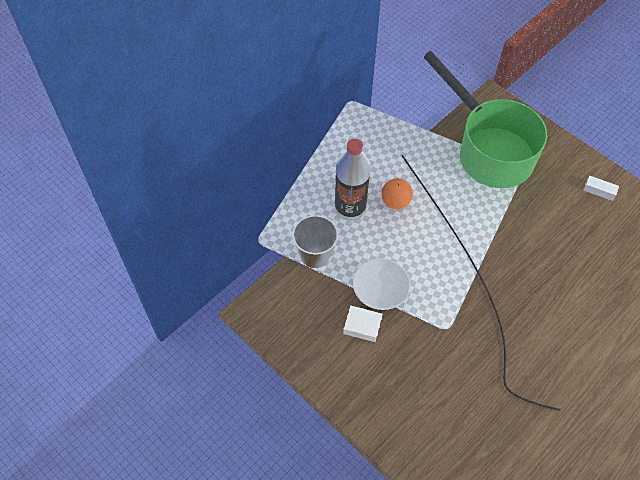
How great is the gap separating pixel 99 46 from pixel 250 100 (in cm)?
50.7

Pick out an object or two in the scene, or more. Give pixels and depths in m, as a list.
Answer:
- pot (496,136): 1.699 m
- cup (315,240): 1.553 m

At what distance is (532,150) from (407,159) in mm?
278

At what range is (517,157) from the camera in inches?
65.73

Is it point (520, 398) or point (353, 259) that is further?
point (353, 259)

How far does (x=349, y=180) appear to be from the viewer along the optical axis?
1463 mm

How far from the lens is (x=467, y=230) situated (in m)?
1.577

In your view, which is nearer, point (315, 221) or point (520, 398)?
point (520, 398)

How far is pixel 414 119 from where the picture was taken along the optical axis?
8.720 ft

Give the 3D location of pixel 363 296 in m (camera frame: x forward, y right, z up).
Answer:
(1.487, 0.085, -0.111)

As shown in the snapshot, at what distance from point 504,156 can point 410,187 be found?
25.2cm

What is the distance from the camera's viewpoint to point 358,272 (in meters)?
1.499

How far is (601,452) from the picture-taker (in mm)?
1345

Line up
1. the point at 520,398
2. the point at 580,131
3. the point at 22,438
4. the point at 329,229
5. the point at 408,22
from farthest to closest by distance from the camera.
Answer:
the point at 408,22
the point at 580,131
the point at 22,438
the point at 329,229
the point at 520,398

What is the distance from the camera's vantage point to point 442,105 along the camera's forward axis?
269.1 cm

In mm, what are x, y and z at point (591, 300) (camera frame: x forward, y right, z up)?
(1498, 537, -120)

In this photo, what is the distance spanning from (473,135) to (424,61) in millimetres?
1179

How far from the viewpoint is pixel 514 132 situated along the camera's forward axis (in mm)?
1702
